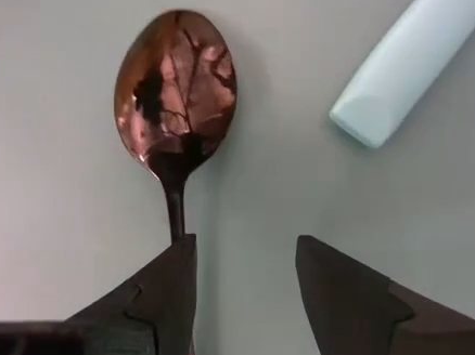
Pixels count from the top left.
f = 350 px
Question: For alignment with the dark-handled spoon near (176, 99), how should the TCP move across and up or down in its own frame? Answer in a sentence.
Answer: Move the gripper 1 inch left and 2 inches up.

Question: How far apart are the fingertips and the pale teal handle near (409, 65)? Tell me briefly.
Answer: roughly 3 inches

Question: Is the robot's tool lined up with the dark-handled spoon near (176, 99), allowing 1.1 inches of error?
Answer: no

